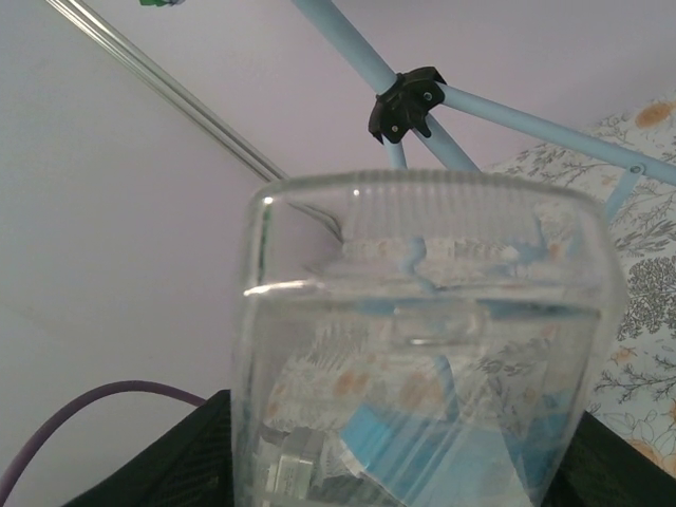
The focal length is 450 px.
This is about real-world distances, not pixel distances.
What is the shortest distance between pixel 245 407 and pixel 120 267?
75.6cm

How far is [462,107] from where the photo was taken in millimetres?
308

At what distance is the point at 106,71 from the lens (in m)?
0.816

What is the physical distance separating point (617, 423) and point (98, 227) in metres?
0.749

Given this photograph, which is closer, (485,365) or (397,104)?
(485,365)

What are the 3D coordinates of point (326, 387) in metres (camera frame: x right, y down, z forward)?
(-0.002, 0.022, 0.076)

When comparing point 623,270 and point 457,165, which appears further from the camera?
point 623,270

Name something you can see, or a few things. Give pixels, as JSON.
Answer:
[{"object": "clear plastic cover", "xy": [419, 317]}]

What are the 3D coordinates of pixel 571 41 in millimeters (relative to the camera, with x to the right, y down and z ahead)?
(274, -249, 506)

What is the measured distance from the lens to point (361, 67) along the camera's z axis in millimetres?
315

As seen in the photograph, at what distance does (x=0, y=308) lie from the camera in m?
0.664

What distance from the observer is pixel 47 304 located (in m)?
0.694

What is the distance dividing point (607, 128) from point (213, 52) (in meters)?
0.609

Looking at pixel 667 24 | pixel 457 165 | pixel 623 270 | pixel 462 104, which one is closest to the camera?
pixel 462 104

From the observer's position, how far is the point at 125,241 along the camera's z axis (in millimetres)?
772

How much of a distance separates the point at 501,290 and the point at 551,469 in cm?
3.4

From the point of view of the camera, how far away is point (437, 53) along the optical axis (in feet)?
1.950

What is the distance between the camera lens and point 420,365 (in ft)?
0.237
